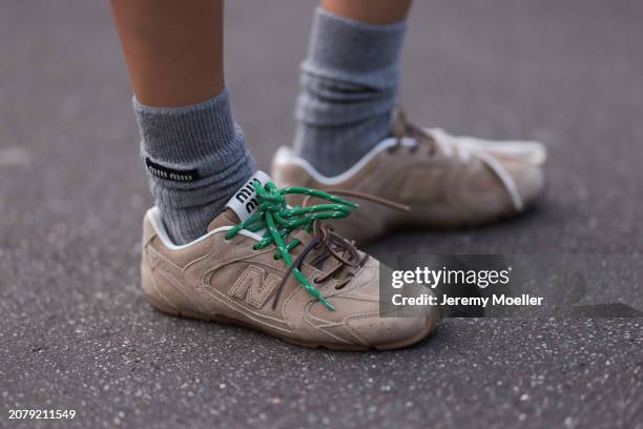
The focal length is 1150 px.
Work out how far the rubber sole located at <303, 344> is from the camera's viewpoint.

38.0 in

Next, the distance between the beige sneaker located at <267, 277> and the rubber sole located at <303, 344>.

2.5 in

I need to know: is the grey wool sock located at <346, 90> nearer the camera than the ribbed sock cuff located at <190, 134> is? Answer yes or no.

no

Please tell me whether the surface at <23, 245> or the beige sneaker located at <267, 277> is farther from the camera.

the surface at <23, 245>

